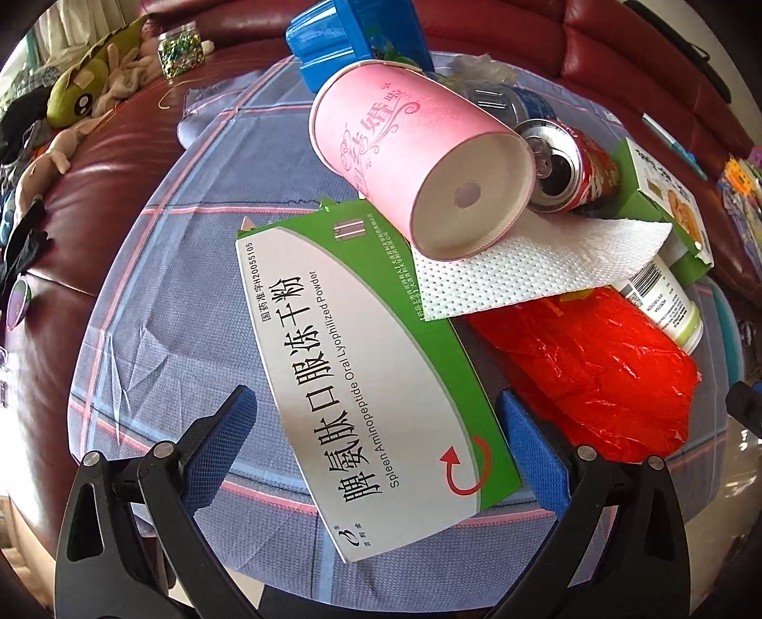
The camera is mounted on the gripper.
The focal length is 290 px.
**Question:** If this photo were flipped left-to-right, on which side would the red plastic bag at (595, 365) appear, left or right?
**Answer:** left

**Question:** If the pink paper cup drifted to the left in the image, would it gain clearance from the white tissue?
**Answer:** yes

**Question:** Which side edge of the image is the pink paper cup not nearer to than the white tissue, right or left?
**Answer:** right

